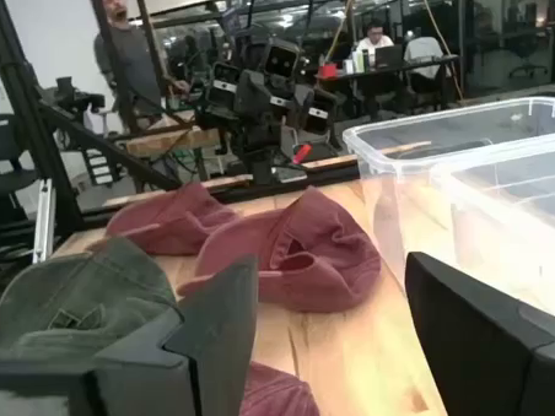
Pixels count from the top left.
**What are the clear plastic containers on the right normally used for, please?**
They are normally used for storing or carrying things.

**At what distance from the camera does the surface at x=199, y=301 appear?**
0.078 meters

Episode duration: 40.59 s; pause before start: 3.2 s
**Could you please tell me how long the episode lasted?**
40.59 s

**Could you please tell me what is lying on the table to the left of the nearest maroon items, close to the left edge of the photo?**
A dark green cap is lying to their left.

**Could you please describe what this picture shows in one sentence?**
A gripper is held over a wooden table with maroon and green caps and clear plastic bins on it, with robotic equipment and people in the background.

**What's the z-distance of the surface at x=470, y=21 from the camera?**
4.752 meters

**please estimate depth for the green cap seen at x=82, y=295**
0.448 meters

